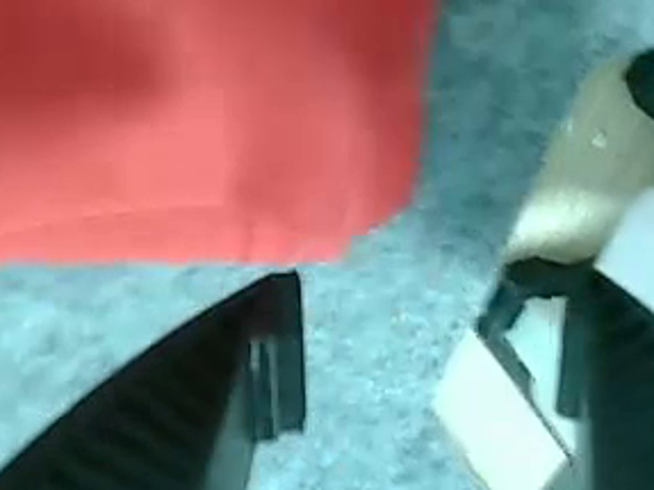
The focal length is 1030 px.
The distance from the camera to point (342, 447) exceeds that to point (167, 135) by 2.2 in.
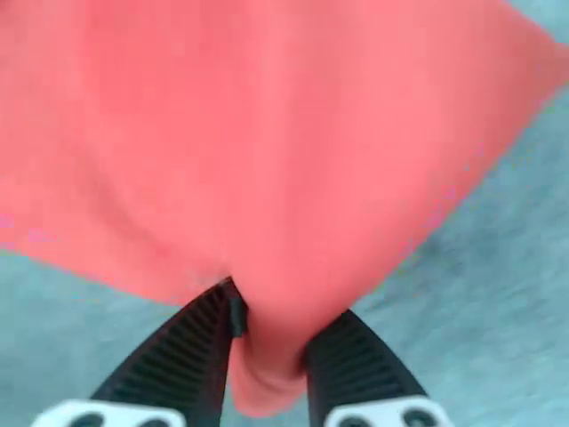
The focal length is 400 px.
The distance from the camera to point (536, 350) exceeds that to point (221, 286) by 3.4 in.
